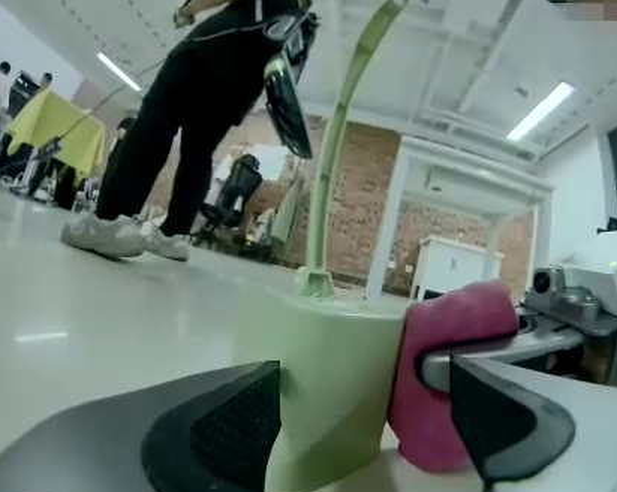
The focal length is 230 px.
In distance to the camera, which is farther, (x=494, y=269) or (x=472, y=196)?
(x=494, y=269)

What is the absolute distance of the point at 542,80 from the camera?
139.7cm

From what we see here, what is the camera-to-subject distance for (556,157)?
1984mm

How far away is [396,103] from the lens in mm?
3055

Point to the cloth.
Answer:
(430, 429)

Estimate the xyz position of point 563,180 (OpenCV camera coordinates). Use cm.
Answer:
(344.7, -98.0, 182.3)

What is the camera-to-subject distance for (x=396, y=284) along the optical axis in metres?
2.821

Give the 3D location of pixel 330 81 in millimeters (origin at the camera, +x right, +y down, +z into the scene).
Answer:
(221, -2578, 3116)

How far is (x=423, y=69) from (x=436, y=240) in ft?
7.520

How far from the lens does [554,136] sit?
1911mm

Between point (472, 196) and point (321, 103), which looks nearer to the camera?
point (472, 196)

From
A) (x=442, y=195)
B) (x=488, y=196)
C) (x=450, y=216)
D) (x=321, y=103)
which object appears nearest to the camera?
(x=488, y=196)

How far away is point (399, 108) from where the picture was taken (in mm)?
3115

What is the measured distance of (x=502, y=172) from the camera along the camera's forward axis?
736 millimetres

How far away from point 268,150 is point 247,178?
2.438 ft

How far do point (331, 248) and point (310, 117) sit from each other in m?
2.224

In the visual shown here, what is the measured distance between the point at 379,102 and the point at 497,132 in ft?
6.232

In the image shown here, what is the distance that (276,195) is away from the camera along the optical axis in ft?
10.967

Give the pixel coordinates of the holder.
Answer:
(327, 376)
